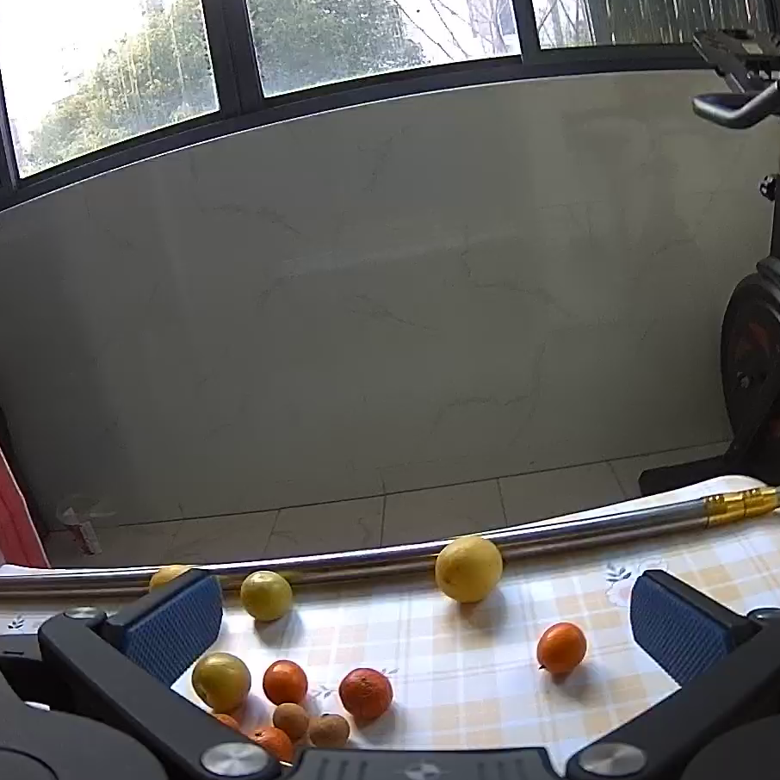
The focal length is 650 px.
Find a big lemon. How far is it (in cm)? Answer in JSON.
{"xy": [468, 570], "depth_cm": 52.0}
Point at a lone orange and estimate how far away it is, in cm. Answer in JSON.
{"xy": [562, 646], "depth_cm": 43.5}
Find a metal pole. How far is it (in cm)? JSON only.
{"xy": [392, 558], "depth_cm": 58.8}
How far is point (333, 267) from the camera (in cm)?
147.3
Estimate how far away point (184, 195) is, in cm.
140.1
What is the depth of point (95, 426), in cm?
163.7
